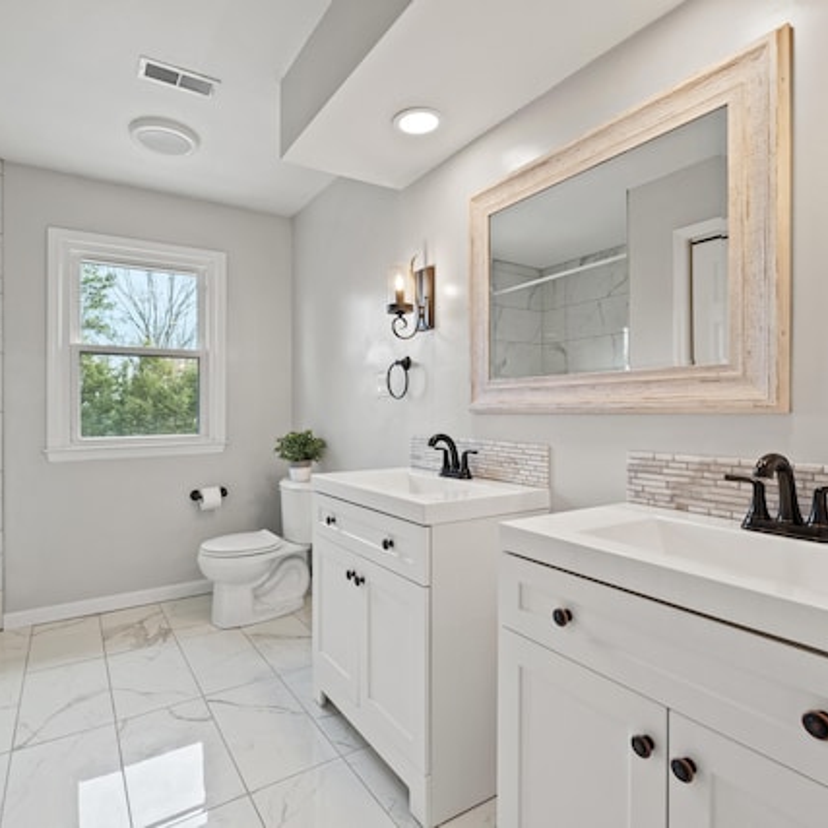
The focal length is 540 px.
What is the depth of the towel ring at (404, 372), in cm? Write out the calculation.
Edge pixels: (402, 357), (397, 400)
Actual span ~ 20.2 cm
Span in pixels = sqrt((402 - 397)**2 + (400 - 357)**2) = 43 px
Distance from the camera = focal length * actual span / span in pixels = 540 * 20.2 / 43 = 253.7 cm
